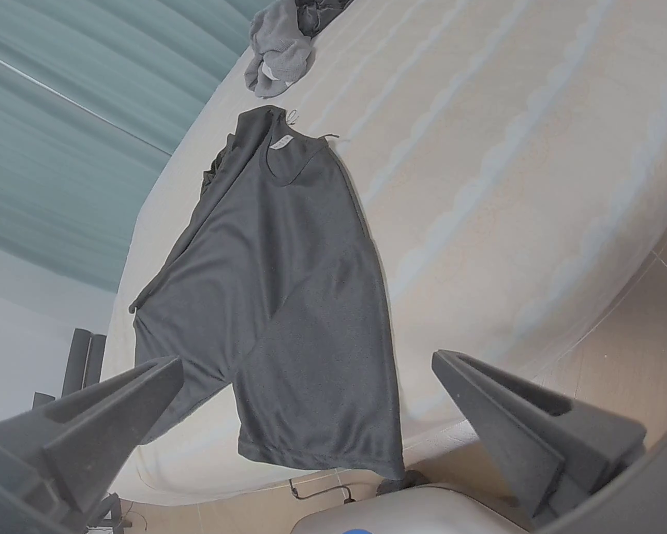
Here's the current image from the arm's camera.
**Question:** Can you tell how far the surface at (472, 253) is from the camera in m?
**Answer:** It's about 0.152 metres away.

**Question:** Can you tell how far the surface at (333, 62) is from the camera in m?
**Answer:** It's about 0.332 metres away.

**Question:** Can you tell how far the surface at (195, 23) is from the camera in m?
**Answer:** It's about 0.967 metres away.

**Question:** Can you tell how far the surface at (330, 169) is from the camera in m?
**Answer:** It's about 0.253 metres away.

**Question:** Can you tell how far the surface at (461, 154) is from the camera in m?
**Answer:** It's about 0.170 metres away.

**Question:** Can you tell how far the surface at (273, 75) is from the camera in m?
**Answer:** It's about 0.403 metres away.

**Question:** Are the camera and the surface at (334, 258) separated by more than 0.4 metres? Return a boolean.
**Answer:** false

